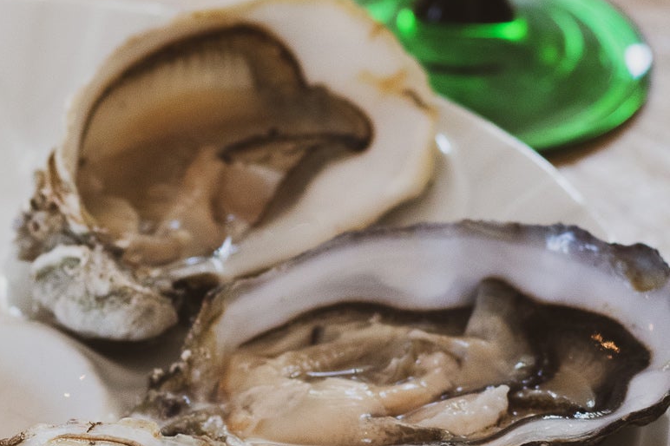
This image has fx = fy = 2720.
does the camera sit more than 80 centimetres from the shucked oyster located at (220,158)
no
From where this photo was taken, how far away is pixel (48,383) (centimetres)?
The camera is separated from pixel (48,383) by 44.4 centimetres.
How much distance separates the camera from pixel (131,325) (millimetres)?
Relative to the camera, pixel (131,325) sits at a depth of 439 millimetres.
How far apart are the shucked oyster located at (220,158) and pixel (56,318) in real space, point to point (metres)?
From the shucked oyster located at (220,158) to pixel (56,318) it is 0.046 metres.
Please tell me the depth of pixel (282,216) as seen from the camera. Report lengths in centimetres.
Pixel (282,216) has a depth from the camera of 46.0 centimetres.
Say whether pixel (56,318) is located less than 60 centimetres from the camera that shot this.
yes
